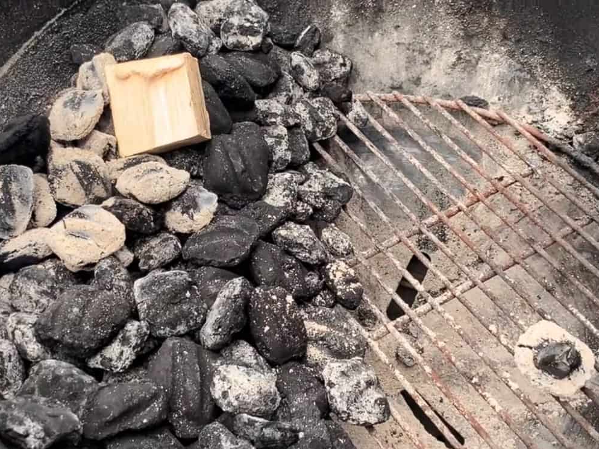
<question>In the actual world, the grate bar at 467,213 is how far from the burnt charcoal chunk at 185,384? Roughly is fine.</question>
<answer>around 25 centimetres</answer>
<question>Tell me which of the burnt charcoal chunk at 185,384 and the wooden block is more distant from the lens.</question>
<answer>the wooden block</answer>
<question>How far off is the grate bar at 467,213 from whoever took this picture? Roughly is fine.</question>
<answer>around 75 centimetres</answer>
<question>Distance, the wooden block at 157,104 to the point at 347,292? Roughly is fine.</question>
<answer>around 18 centimetres</answer>
